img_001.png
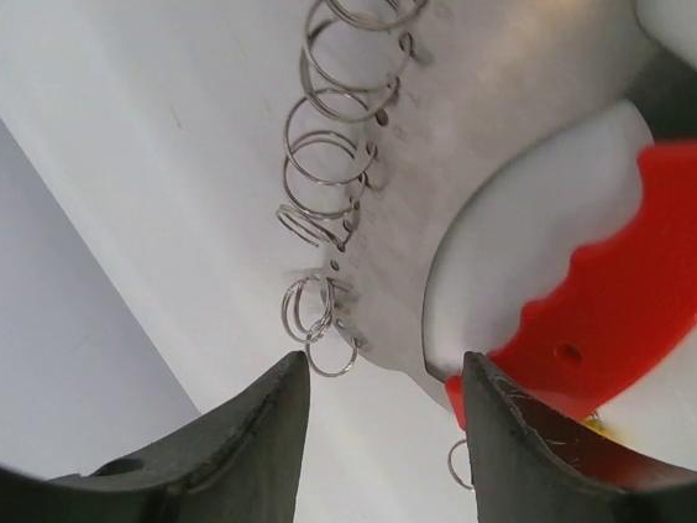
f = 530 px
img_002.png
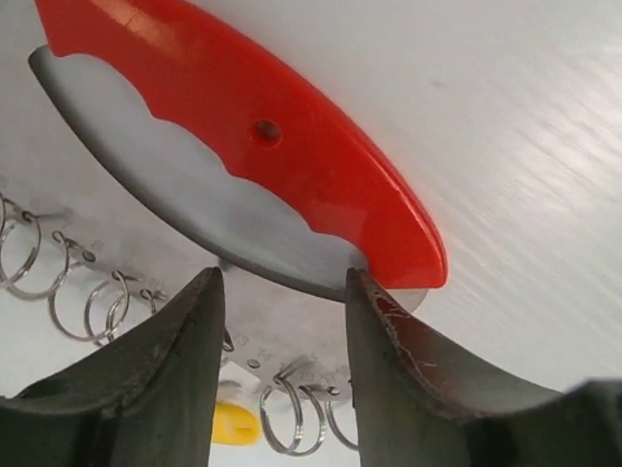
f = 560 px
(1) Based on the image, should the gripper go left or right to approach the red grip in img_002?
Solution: left
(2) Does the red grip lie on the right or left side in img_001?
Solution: right
